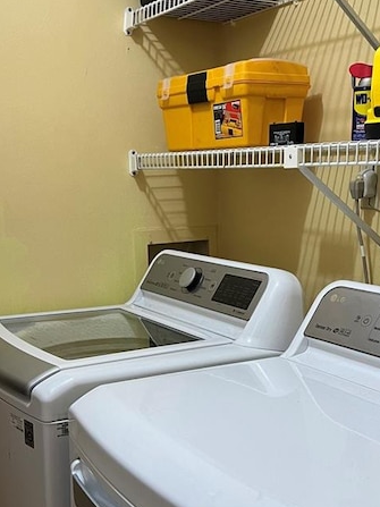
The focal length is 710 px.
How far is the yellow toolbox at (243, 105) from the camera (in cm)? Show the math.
Opposite edges: (160, 110), (310, 86)
True span ≈ 38.1 cm
Apparent span = √((310 - 160)² + (110 - 86)²) = 152 px
Distance from the camera = focal length × true span / apparent span = 710 × 38.1 / 152 = 178.0 cm
